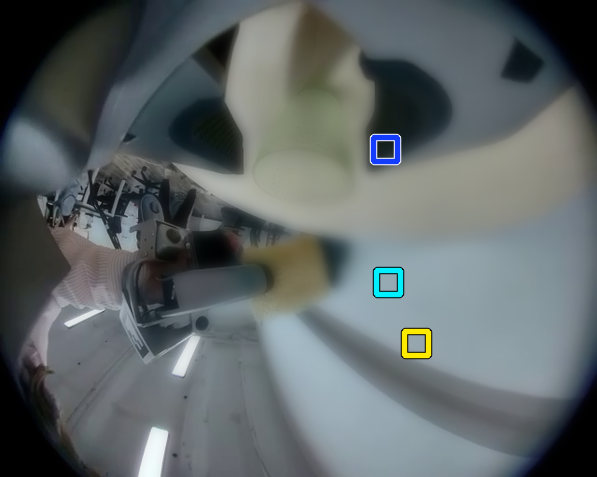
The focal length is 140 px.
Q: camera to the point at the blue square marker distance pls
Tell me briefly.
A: Looks like 5 cm.
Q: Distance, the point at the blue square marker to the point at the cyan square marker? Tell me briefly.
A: Around 83 cm.
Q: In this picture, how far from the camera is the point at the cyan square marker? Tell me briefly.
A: About 69 cm.
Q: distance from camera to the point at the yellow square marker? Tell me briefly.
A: About 45 cm from the camera.
